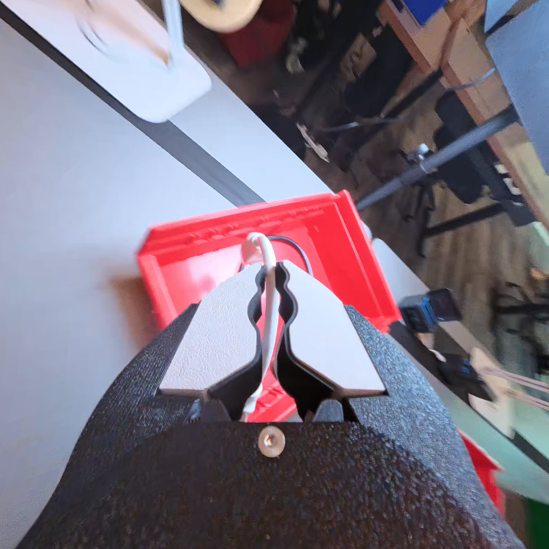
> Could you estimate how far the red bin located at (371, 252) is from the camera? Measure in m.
0.35 m
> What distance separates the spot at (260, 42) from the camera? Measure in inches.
53 in
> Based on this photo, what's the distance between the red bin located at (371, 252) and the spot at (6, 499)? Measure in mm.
463 mm
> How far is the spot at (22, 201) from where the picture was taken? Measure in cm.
24 cm
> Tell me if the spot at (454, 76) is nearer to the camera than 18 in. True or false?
false
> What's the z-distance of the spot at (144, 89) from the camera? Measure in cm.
34 cm
